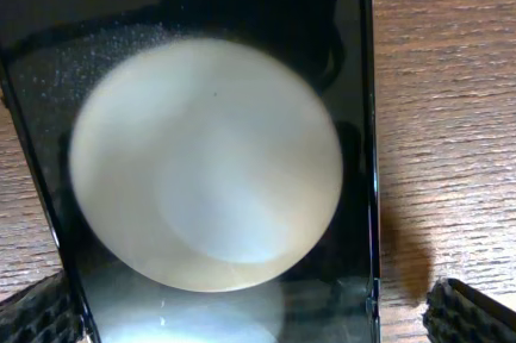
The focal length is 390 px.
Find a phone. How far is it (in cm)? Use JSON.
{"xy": [82, 4], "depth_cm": 7.8}
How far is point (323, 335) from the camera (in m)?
0.102
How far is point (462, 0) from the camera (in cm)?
8.2
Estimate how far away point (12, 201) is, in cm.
9.1
